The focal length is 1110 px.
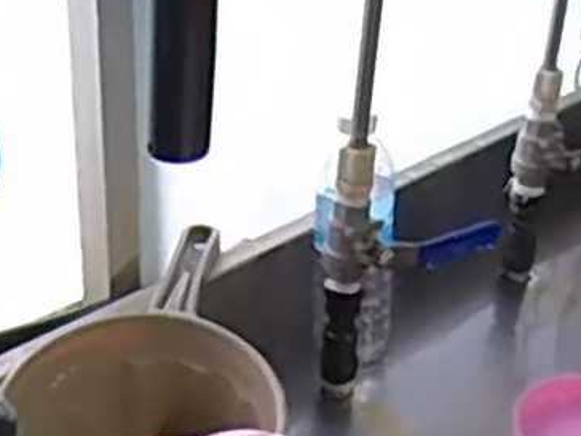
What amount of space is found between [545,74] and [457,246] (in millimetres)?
202

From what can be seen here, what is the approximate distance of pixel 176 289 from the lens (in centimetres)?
76.2

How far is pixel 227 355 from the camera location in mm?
725

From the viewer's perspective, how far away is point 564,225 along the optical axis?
1.199 metres

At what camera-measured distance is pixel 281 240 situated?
0.851 meters

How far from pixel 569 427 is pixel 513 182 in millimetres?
249

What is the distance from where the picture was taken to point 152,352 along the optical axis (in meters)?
0.742

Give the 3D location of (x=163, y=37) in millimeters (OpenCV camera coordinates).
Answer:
(-37, -52, 324)

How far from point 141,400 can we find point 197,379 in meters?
0.047

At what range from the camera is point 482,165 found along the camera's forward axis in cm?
103.5

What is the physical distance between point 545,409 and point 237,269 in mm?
252

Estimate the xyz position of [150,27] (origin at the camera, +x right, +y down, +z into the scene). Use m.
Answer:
(-0.040, -0.054, 0.321)

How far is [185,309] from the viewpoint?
74.5cm

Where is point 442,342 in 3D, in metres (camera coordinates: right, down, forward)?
(0.139, 0.113, 1.001)

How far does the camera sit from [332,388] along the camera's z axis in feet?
2.766

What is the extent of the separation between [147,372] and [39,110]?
0.810 ft

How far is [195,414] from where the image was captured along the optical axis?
29.74 inches

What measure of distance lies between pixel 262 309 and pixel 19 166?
0.780ft
